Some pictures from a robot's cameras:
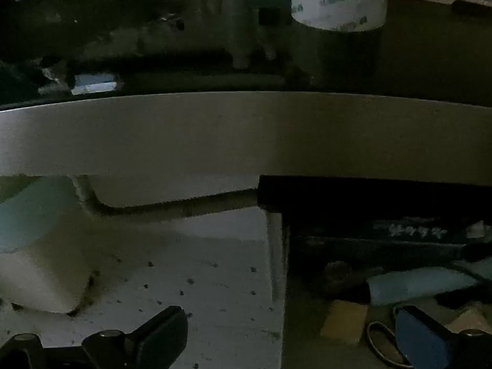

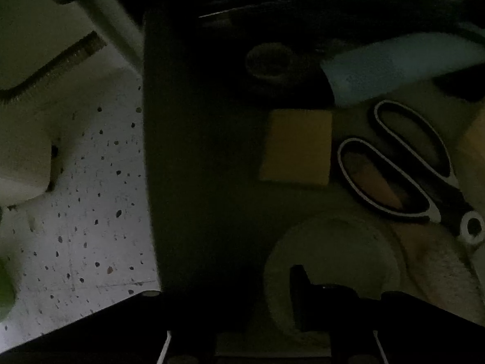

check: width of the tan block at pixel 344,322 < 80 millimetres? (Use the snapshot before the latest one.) Yes.
